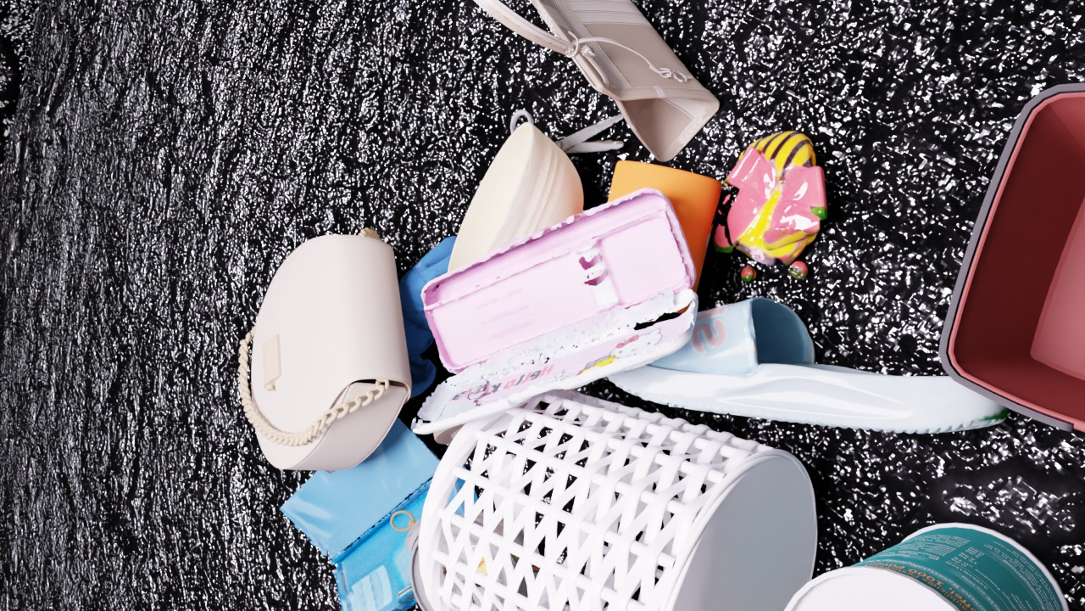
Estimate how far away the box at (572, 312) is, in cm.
51.0
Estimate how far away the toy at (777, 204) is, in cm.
52.6
